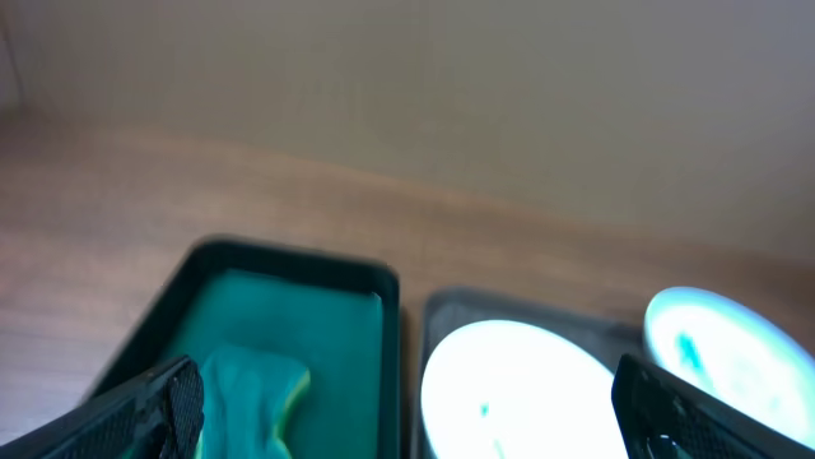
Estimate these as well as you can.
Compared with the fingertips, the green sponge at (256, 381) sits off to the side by 10.1 cm to the left.
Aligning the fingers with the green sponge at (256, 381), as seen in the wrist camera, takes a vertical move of 14.0 cm down.
